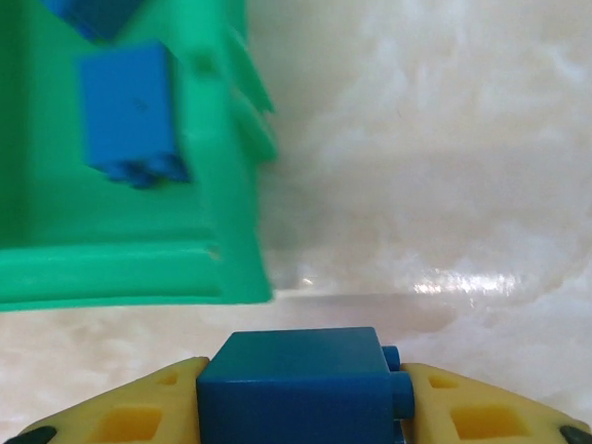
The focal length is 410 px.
[INFO] the surface at (40,324) distance from viewpoint (inches): 6.7
[INFO] measured depth of the blue brick at (296,392) (inches): 3.0
[INFO] depth reading for the surface at (173,246) (inches): 4.6
[INFO] the surface at (573,224) depth from viewpoint (inches): 5.7
[INFO] range to the surface at (70,391) (inches): 6.6
[INFO] distance from camera to the surface at (455,290) (inches): 5.8
[INFO] camera depth of the surface at (156,3) (inches): 6.6
[INFO] the surface at (50,378) distance from lens (inches): 6.6
